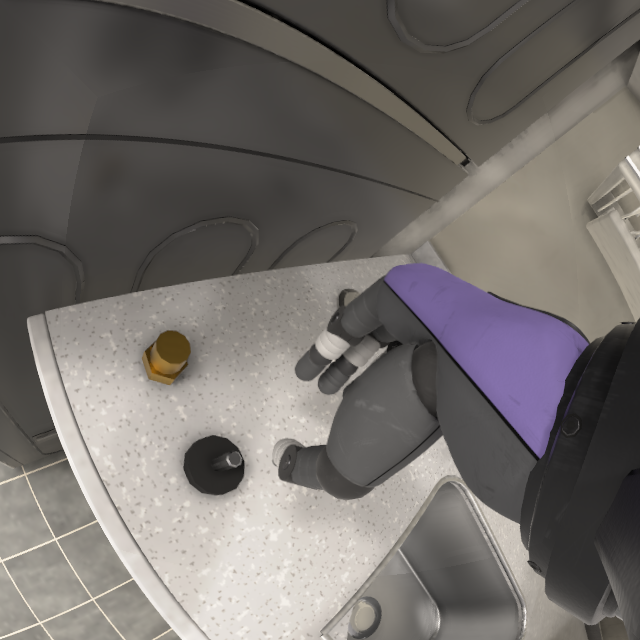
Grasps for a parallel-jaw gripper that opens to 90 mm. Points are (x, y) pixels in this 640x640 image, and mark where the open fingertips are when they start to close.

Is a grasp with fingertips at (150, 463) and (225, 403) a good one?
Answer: No

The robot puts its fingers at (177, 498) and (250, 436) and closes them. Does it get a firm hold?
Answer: Yes

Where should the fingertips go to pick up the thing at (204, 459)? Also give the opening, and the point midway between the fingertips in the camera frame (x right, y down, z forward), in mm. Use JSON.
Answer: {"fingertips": [[199, 421], [233, 508]], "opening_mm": 61, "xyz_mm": [-67, 94, 190]}

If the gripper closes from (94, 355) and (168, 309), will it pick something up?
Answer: No

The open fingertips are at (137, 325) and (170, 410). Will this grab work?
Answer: Yes

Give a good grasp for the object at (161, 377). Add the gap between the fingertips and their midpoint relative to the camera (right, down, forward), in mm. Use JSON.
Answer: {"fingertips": [[132, 342], [195, 383]], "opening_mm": 52, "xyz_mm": [-106, 29, 205]}

